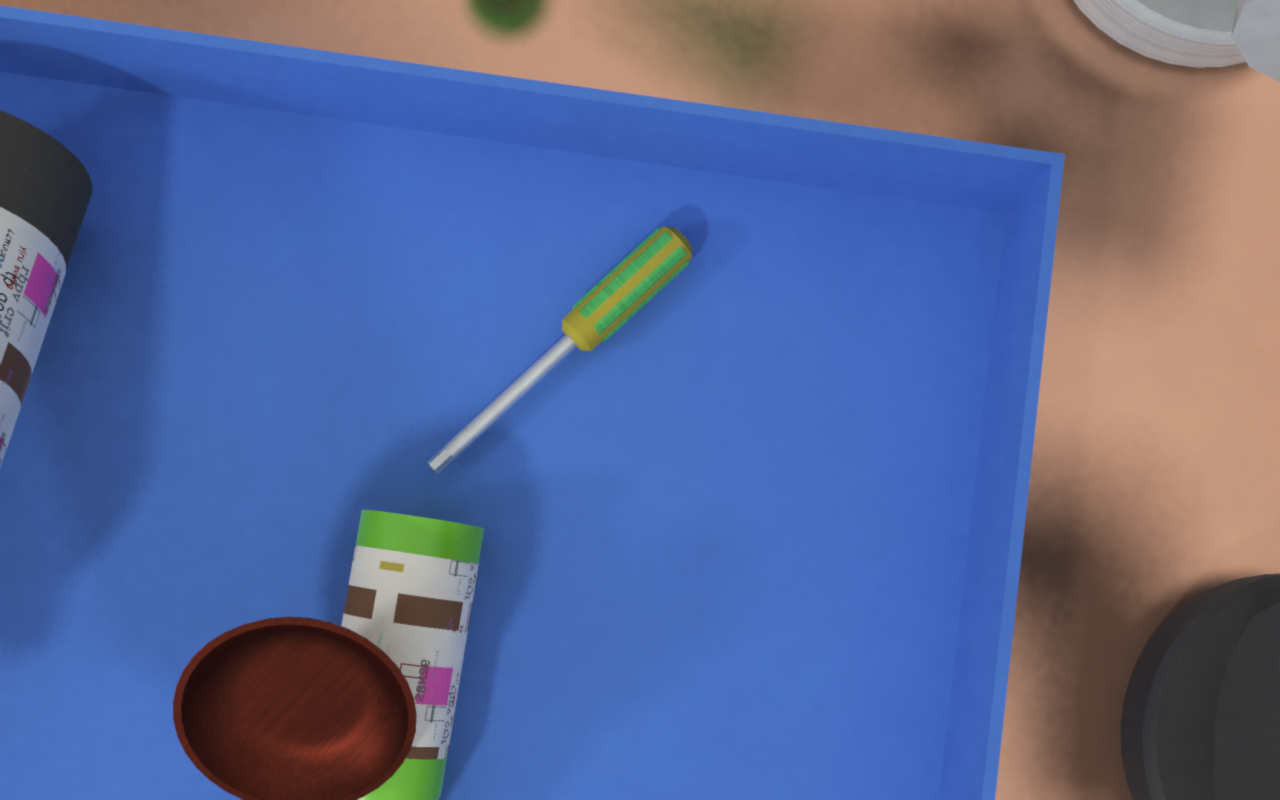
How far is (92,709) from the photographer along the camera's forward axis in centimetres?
59.8

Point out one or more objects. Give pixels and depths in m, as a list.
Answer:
- bowl (294, 711): 0.537 m

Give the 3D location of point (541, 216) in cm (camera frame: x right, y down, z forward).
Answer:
(-4.5, -8.3, 62.8)

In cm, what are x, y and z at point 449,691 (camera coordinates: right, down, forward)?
(-7.8, 11.9, 56.3)

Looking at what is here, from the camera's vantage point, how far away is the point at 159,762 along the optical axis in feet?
1.951

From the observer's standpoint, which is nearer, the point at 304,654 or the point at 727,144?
the point at 304,654

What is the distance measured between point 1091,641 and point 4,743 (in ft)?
1.549

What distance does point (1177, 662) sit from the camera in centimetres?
56.7

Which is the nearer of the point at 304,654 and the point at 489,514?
the point at 304,654

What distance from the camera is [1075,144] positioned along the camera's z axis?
0.634 meters

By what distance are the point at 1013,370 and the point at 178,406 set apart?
1.189 ft

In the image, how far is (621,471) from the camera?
0.611m

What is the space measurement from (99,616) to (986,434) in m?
0.394

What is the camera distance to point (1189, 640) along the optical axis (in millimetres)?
569

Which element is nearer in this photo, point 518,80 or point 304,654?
point 304,654

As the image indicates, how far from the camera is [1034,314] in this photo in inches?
21.57

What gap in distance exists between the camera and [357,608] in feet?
1.833

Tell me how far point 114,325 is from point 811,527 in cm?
32.4
